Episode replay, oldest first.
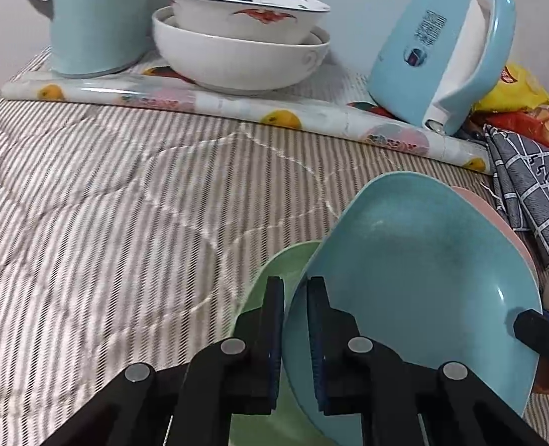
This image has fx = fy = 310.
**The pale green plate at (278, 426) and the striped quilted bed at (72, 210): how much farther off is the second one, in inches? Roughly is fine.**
2 inches

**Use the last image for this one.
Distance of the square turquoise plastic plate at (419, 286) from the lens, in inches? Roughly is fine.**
6 inches

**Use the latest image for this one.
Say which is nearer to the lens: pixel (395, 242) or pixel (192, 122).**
pixel (395, 242)

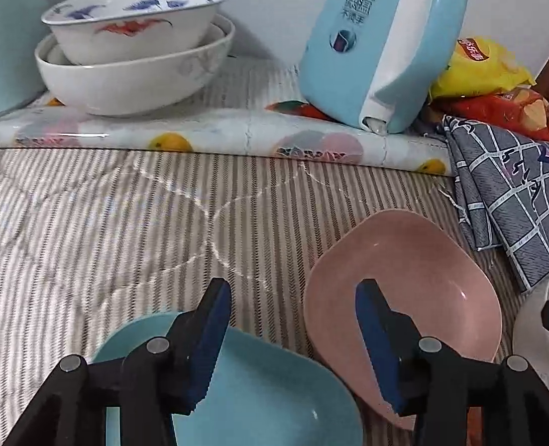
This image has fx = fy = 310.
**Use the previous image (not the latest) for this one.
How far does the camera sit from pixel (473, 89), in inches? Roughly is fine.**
9 inches

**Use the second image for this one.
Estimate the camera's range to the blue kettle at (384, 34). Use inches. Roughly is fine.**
8 inches

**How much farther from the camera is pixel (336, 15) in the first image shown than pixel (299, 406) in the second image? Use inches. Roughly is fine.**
8 inches

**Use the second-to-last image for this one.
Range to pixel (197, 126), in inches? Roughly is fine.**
11 inches

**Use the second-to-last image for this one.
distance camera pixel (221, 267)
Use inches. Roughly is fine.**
8 inches

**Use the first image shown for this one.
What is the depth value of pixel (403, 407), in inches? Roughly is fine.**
2 inches

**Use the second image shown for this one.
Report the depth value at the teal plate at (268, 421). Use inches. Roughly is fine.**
6 inches

